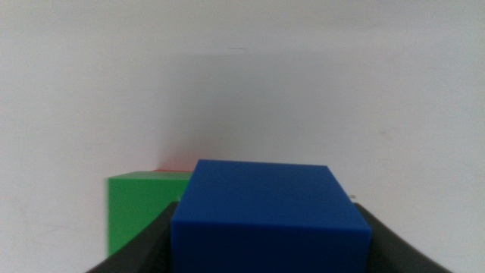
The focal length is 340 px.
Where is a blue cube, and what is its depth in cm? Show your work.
Position in the image: (267, 219)
Opposite edges: (173, 216), (361, 216)
Size in the image = 361 - 173 = 188 px
Physical size ≈ 5.6 cm
Depth = focal length · physical size / size in the image = 340 · 5.6 / 188 = 10.1 cm
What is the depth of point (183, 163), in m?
0.287
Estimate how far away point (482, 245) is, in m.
0.277
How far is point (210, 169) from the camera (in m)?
0.148
